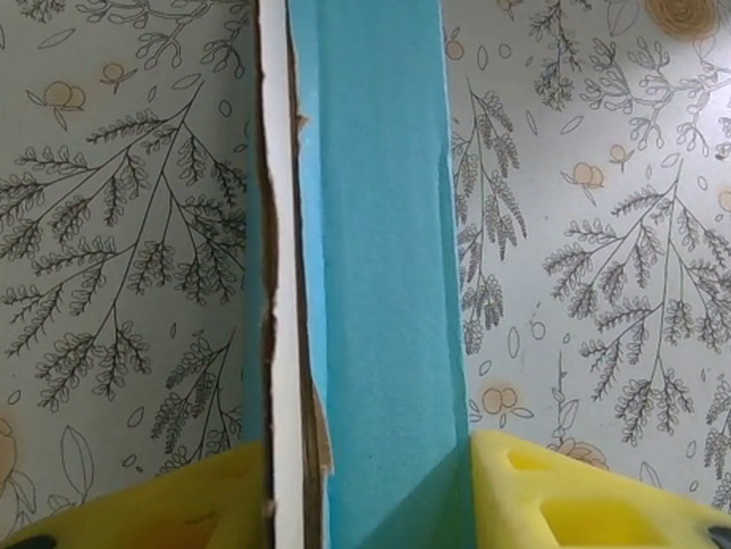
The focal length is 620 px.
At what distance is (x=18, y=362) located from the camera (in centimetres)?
19.5

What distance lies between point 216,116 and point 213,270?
0.057 metres

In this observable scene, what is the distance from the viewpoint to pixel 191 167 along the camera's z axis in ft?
0.716

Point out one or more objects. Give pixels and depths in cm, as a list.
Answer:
- blue panel (373, 175): 8.5 cm

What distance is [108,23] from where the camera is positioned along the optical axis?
22.2 centimetres

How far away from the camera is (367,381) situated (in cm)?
8.0

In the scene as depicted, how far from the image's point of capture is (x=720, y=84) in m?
0.277

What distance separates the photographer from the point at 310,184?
0.265 ft

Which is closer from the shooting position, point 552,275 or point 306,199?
point 306,199

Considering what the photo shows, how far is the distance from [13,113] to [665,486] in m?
0.270

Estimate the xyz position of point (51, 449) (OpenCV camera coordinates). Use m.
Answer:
(-0.097, 0.054, 0.193)

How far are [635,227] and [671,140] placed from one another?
0.154 feet

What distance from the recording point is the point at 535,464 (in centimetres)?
8.2

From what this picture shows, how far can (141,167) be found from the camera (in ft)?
0.704

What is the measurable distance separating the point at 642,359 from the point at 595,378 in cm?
2.3

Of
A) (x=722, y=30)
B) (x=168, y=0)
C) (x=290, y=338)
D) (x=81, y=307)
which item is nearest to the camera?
(x=290, y=338)

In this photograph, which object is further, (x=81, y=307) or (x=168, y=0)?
(x=168, y=0)

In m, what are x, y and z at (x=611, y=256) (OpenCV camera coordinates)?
(0.099, -0.007, 0.247)
